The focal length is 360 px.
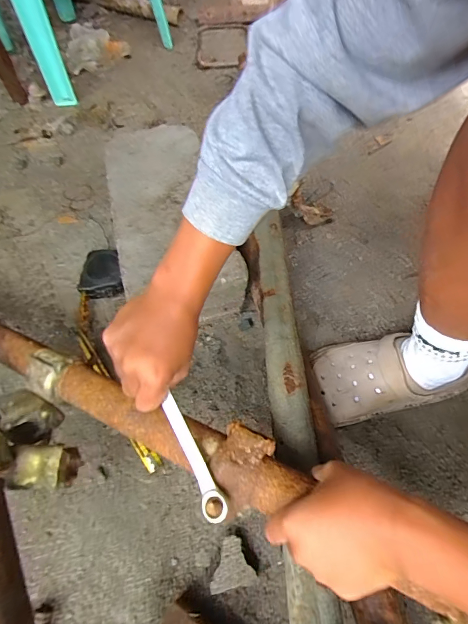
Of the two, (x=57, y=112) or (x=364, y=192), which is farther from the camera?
(x=57, y=112)

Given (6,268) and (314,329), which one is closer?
(314,329)

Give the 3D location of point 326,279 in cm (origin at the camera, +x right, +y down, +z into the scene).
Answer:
(17.0, -6.0, 65.7)

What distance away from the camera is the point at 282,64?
0.780 ft

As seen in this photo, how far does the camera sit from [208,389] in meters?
0.566

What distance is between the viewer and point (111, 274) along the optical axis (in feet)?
2.080

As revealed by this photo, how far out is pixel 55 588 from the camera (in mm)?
448

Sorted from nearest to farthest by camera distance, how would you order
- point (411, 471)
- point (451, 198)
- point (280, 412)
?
point (451, 198)
point (280, 412)
point (411, 471)

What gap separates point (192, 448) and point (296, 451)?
0.121m

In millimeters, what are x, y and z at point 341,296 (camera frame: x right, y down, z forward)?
(190, -27, 636)

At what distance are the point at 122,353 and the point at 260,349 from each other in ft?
1.026

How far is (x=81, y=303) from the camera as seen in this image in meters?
0.636

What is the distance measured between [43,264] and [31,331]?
145 mm

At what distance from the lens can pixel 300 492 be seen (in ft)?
1.051

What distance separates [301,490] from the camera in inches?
12.67

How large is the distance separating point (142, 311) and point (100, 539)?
0.338m

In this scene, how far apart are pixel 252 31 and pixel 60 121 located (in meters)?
0.871

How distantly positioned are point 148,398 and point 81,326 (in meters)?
0.344

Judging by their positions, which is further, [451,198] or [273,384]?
[273,384]

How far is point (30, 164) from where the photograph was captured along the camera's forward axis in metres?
0.854

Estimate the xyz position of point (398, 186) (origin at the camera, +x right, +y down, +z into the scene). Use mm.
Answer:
(353, -270, 769)

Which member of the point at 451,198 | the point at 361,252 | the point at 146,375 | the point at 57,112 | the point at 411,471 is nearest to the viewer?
the point at 451,198

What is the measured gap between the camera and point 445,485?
482mm
